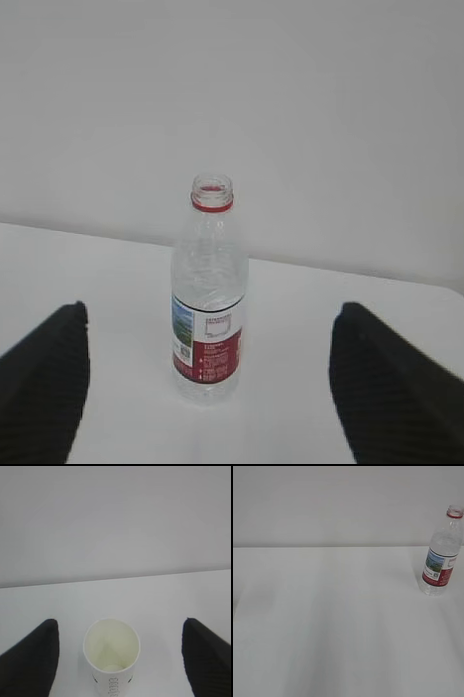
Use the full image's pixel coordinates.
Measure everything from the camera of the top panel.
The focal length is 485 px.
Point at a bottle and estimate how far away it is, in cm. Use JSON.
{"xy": [209, 291], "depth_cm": 37.8}
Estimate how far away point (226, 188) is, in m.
0.36
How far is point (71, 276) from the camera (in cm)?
60.0
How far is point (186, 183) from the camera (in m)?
0.61
